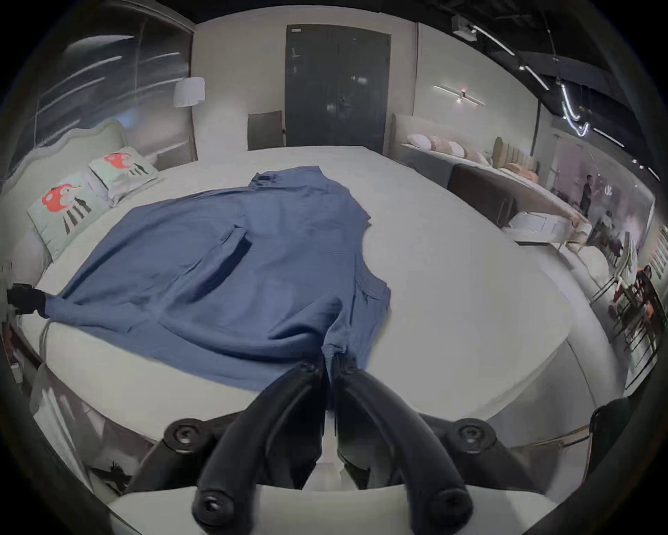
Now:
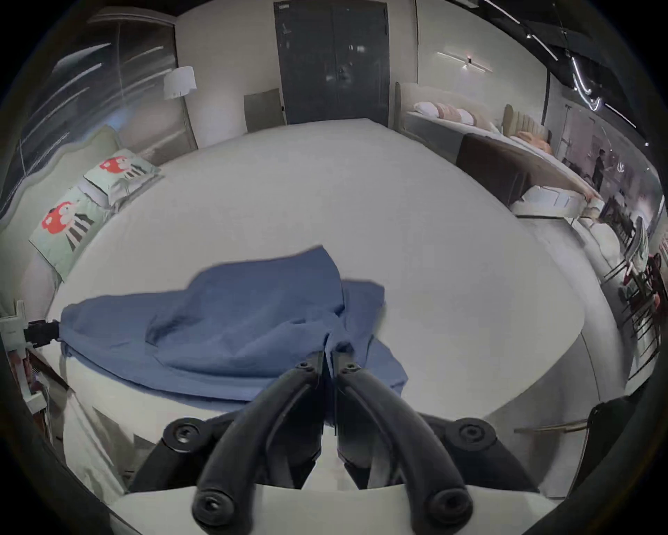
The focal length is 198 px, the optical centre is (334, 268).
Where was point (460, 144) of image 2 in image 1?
[450, 174]
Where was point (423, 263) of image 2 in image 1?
[411, 260]
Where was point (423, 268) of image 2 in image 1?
[411, 264]
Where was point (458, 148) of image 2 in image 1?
[448, 177]
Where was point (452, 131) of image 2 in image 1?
[443, 162]
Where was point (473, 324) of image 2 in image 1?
[463, 313]
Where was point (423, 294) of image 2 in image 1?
[412, 285]
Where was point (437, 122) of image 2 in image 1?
[429, 154]
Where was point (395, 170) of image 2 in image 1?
[386, 188]
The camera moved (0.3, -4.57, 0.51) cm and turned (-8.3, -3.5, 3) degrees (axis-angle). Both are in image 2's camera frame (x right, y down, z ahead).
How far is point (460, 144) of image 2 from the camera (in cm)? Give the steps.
In image 1: (450, 174)
Lens distortion: too large to triangulate
Depth by eye ≈ 126.2 cm
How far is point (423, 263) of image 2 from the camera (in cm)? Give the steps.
In image 1: (411, 260)
Lens distortion: small
Without the rotation = (411, 260) rotated by (8.3, 3.5, -3) degrees = (426, 226)
Shift in y = 226 - 263 = -37 px
Pixels from centre = 226 - 268 = -42 px
Depth = (focal length × move down - pixels from centre × move ahead) / shift = (198 × (-4.57) - (-42) × 0.51) / (-37) = (-904.86 - (-21.42)) / (-37) = -883.44 / (-37) = 23.9 cm
